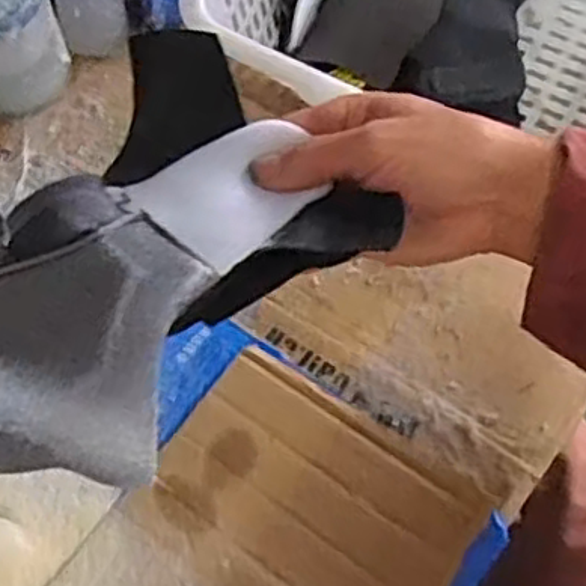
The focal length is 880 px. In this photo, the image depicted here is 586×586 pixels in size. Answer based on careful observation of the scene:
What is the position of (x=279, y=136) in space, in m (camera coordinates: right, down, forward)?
(-0.007, -0.075, 0.420)

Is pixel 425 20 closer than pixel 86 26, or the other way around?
pixel 86 26

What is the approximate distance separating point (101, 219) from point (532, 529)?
1.097 feet

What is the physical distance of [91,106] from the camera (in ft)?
2.044

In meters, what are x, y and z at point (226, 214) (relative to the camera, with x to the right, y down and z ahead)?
(-0.032, -0.037, 0.409)

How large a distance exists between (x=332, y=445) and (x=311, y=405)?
0.98 inches

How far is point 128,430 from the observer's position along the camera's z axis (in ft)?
1.096

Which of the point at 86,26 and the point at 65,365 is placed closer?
the point at 65,365

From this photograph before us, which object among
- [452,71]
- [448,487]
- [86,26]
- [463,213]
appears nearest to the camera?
[463,213]

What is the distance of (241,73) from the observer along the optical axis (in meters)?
0.613

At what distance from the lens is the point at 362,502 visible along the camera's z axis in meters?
0.474

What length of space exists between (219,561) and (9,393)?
0.178 meters

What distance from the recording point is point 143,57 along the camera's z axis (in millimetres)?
410

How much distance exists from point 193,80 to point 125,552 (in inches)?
9.74

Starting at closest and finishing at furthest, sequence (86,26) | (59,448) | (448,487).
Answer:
(59,448) < (448,487) < (86,26)

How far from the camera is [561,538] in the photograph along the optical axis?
21.41 inches

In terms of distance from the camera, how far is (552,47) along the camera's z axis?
33.42 inches

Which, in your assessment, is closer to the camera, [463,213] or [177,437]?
[463,213]

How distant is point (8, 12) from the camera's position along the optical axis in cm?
53.9

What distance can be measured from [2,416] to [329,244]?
0.150m

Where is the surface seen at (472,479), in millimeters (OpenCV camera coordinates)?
(95, 101, 485)

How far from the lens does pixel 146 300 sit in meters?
0.356

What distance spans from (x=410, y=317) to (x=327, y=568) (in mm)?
165
